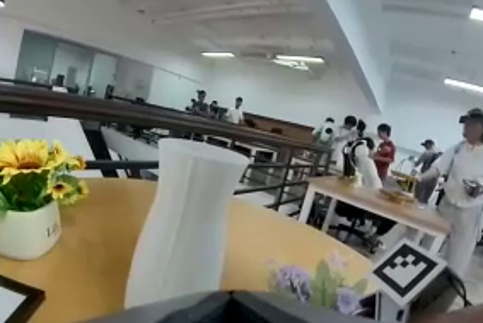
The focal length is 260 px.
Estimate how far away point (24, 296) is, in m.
0.247
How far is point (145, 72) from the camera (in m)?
6.191
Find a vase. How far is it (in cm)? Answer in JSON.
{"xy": [181, 243], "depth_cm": 19.7}
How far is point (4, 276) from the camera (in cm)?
26.1
